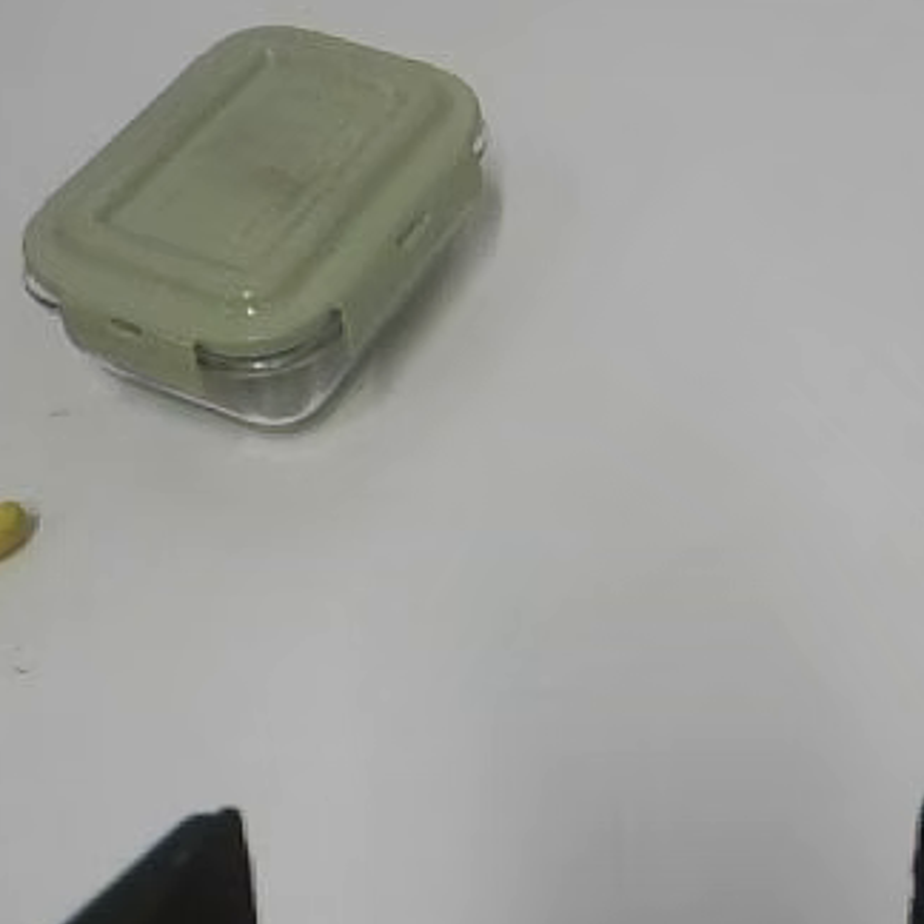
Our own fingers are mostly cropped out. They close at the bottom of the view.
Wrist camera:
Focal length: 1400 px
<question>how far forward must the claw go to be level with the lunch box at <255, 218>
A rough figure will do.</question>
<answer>33 centimetres</answer>
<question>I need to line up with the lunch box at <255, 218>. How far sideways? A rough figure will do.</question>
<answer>9 centimetres to the left</answer>
